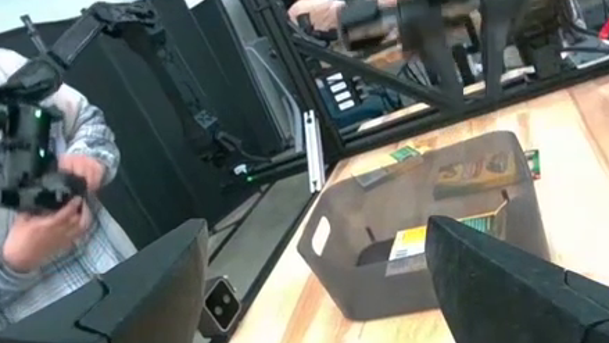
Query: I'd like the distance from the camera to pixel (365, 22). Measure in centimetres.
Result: Somewhere near 38.3 centimetres.
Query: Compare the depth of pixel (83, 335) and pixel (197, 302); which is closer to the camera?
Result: Pixel (83, 335), it seems.
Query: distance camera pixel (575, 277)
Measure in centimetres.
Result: Looks like 7.8 centimetres.
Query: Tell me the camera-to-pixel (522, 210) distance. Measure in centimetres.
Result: Estimated at 33.1 centimetres.
